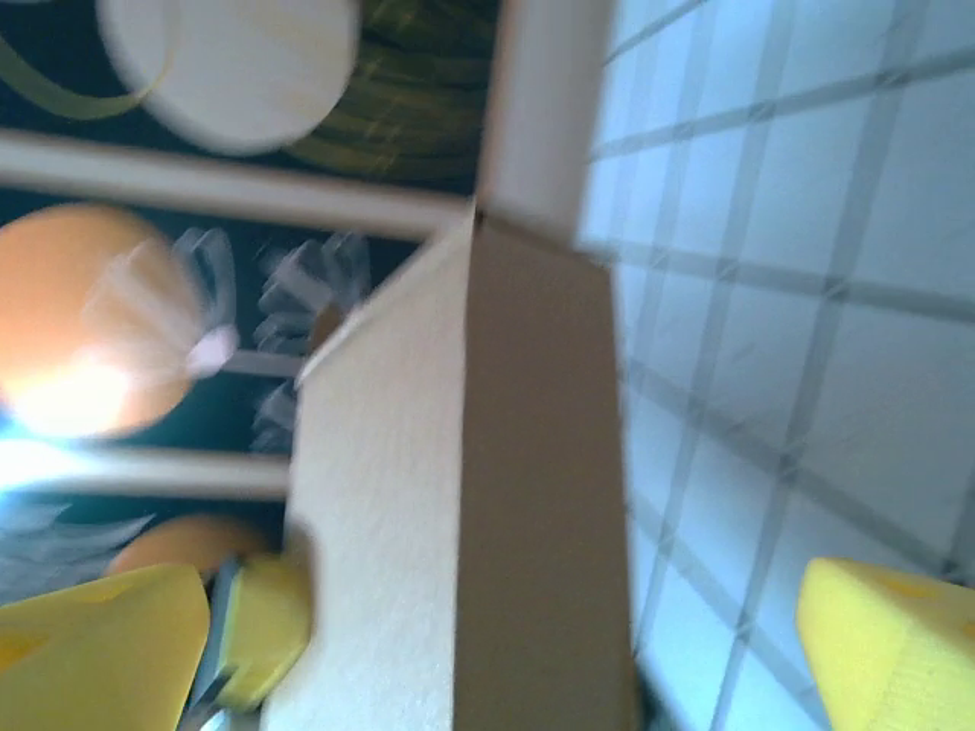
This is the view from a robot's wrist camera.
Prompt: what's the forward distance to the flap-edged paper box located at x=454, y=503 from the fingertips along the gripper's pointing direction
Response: approximately 42 millimetres

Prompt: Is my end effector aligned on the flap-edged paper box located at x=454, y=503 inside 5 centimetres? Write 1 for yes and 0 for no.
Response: 1

